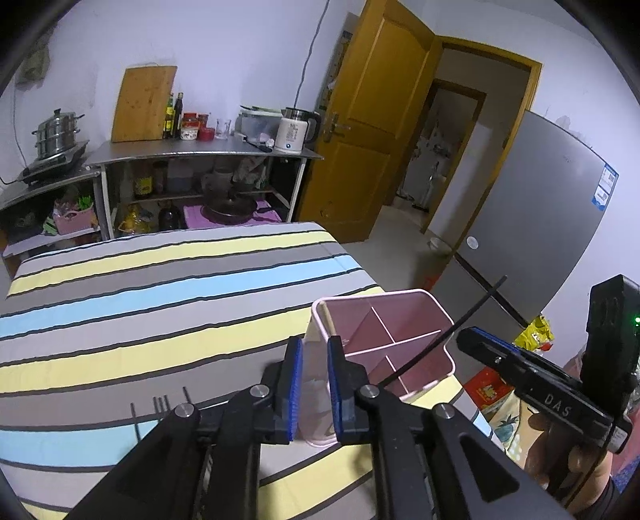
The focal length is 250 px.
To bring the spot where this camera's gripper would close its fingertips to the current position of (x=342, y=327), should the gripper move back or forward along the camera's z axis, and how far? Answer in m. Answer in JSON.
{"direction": "forward", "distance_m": 0.111}

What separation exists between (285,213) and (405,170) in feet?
8.07

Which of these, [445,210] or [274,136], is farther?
[445,210]

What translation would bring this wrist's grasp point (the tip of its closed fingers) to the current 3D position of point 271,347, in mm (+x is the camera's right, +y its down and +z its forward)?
(-61, 55, 185)

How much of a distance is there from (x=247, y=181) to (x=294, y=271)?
3.793 feet

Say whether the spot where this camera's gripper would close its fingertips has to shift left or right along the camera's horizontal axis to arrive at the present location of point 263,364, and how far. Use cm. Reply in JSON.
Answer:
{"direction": "left", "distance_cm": 6.7}

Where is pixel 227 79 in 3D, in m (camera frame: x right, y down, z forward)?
(-0.518, -1.153, 0.990)

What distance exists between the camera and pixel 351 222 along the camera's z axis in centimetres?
191.8

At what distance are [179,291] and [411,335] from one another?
0.33 meters

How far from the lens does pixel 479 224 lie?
0.87 meters

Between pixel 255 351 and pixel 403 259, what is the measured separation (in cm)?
207.4

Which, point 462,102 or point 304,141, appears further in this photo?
point 462,102

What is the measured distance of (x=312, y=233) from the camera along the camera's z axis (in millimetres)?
577

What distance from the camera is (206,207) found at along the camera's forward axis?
3.960ft

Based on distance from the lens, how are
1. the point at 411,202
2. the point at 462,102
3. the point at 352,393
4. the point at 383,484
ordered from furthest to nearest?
1. the point at 411,202
2. the point at 462,102
3. the point at 352,393
4. the point at 383,484

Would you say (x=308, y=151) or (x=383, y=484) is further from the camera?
(x=308, y=151)

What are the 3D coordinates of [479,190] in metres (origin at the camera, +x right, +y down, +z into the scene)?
(1.814, -0.995, 2.172)

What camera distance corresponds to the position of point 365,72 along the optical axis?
1.04 meters

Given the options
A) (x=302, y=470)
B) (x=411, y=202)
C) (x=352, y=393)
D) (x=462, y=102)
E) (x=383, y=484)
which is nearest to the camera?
(x=383, y=484)

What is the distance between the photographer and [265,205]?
146.7 centimetres

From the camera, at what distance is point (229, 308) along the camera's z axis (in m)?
0.34

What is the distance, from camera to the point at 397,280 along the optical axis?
1.87 metres

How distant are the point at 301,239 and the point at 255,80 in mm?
1271

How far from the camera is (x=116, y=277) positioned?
309mm

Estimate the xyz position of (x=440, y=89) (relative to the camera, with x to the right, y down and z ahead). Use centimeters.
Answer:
(163.6, -252.3, 220.9)

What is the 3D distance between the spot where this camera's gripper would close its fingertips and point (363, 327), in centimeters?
13.0

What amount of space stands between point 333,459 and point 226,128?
1.53m
